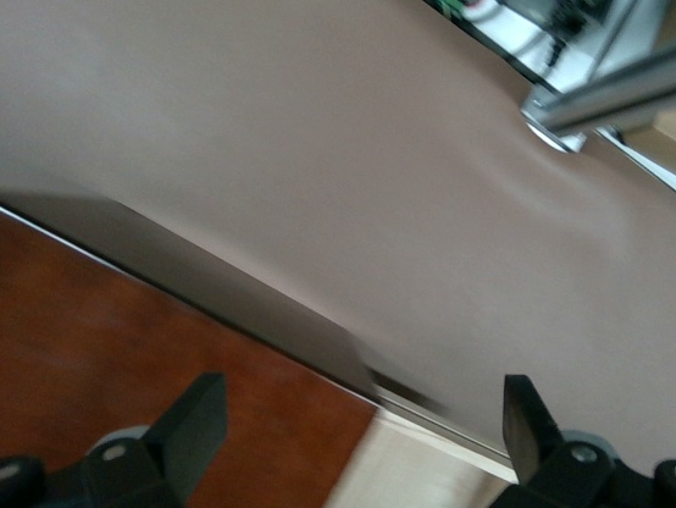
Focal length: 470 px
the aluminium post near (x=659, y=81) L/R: right
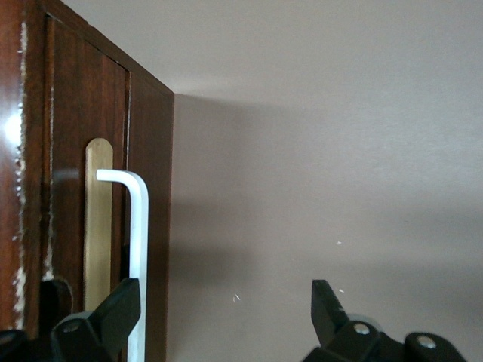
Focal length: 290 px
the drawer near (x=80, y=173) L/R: left
